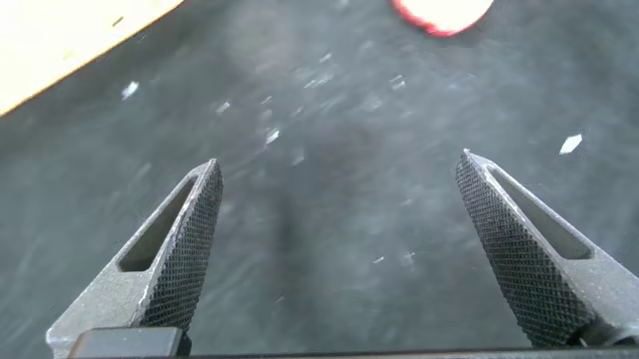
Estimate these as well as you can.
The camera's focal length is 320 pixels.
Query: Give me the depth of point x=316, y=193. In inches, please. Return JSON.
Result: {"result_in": 7.7}
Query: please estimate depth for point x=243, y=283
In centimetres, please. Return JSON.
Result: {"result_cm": 17.2}
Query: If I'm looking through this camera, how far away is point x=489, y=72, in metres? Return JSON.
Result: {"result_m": 0.250}
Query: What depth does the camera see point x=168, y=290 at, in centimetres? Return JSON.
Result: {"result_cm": 7.6}
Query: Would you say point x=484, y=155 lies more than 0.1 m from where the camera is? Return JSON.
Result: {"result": true}
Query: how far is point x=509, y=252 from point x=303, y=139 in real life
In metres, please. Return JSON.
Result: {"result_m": 0.136}
